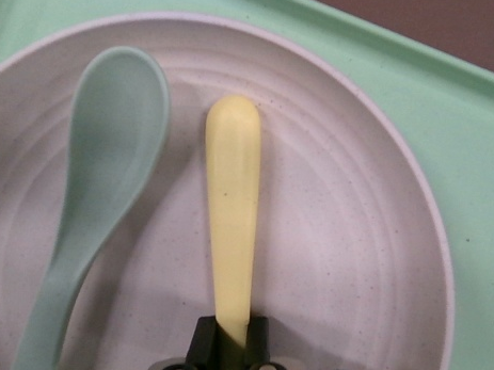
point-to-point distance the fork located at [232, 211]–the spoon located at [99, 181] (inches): 2.0
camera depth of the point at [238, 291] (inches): 5.8
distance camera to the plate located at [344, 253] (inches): 6.2
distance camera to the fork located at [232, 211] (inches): 5.8
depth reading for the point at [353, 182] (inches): 6.1
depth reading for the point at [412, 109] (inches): 6.3
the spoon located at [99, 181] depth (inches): 6.0
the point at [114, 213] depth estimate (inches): 6.0
